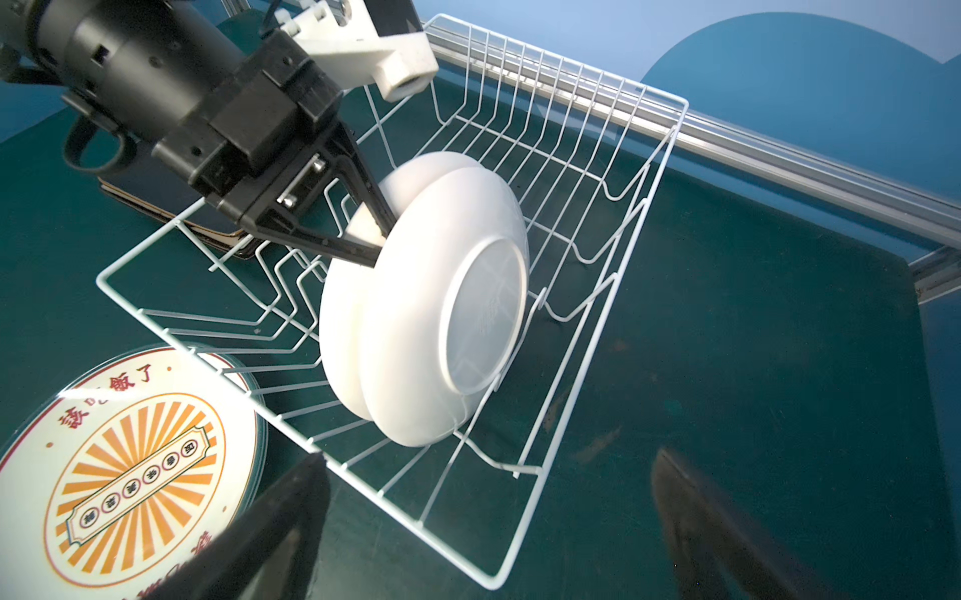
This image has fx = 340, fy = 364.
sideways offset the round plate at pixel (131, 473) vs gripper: 11.4 in to the left
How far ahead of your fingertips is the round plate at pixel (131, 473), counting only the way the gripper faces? 4.6 in
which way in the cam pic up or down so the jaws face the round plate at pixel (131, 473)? down
